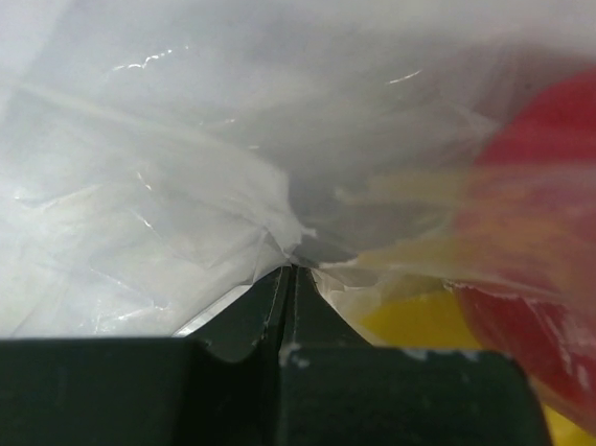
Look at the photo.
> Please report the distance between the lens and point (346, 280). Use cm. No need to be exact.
~14 centimetres
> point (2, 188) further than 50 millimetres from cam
Yep
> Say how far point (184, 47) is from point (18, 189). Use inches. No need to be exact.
~3 inches
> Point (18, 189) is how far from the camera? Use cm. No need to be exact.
~12 centimetres
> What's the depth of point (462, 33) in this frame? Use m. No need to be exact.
~0.08 metres
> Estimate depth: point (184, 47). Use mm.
~88 millimetres
